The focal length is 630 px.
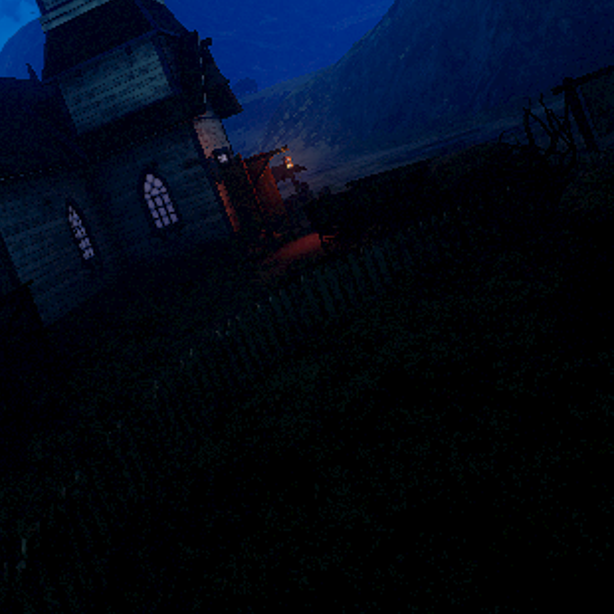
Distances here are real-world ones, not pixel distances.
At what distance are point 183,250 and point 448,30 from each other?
41.4 m

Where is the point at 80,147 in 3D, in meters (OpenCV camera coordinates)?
(-7.49, -5.21, 19.55)

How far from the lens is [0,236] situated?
14.8 metres

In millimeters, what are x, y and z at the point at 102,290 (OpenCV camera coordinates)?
(-6305, -517, 18916)

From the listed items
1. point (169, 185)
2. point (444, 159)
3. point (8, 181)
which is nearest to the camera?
point (444, 159)

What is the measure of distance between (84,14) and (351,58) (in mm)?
50921

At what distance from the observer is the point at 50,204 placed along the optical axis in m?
17.4

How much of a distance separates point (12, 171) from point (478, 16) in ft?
147

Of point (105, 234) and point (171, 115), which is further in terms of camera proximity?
point (105, 234)

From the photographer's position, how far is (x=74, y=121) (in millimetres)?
19706

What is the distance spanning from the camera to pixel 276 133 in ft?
219

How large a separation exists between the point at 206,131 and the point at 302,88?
54231mm

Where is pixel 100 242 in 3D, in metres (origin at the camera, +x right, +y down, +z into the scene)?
(-6.72, -2.06, 19.74)

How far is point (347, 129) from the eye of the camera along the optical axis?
57.8 metres

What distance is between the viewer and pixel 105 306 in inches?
761

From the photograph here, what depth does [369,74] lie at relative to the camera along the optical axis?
59748 mm

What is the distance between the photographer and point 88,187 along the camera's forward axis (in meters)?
19.9

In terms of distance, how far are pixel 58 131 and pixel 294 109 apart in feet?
168

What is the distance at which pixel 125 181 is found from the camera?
20117mm

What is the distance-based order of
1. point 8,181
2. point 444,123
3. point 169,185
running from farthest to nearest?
point 444,123
point 169,185
point 8,181

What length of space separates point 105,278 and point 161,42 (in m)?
7.83

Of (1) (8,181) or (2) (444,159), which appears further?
(1) (8,181)
